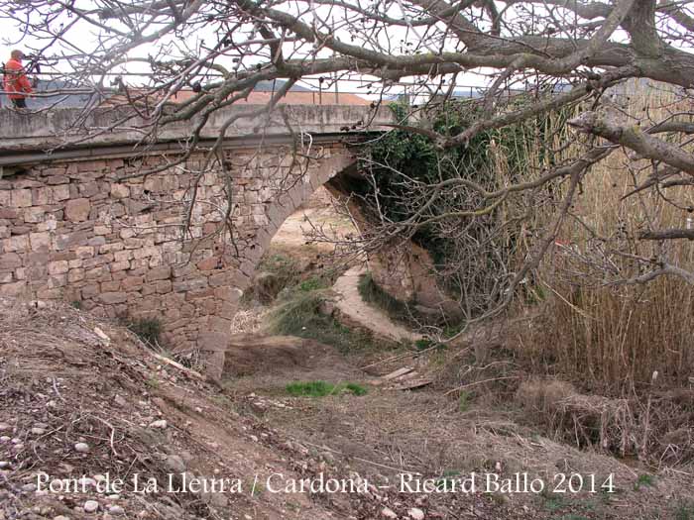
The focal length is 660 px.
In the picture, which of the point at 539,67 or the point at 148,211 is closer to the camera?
the point at 539,67

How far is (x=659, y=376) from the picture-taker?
713cm

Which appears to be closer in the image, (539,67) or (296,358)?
(539,67)

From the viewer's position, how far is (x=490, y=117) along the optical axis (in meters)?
3.32

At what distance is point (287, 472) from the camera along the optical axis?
3.91 m

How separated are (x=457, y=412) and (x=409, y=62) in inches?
206

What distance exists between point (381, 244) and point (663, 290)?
14.6 ft

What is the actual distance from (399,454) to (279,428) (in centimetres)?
100

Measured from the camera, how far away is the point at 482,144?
32.4 ft

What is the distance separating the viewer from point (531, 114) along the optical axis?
10.2 feet

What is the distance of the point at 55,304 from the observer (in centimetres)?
548

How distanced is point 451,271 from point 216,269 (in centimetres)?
432

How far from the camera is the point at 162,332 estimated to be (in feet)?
25.3

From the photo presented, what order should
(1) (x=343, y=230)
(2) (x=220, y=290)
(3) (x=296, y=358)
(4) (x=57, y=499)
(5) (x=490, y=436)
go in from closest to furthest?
(4) (x=57, y=499), (5) (x=490, y=436), (2) (x=220, y=290), (3) (x=296, y=358), (1) (x=343, y=230)

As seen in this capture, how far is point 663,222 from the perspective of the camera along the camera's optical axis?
7.02m

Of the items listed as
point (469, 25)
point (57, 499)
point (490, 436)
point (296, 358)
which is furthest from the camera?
point (296, 358)

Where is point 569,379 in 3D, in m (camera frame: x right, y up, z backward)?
(2.56, -1.38, -7.59)

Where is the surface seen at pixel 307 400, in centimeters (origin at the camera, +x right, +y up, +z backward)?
(-44, -157, -736)

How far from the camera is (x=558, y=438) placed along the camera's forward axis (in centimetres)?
661

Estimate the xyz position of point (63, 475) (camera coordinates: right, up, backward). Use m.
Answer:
(-1.14, -0.87, -2.67)

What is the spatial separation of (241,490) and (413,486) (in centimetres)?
168

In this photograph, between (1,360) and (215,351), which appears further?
(215,351)

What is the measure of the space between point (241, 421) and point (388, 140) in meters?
6.41
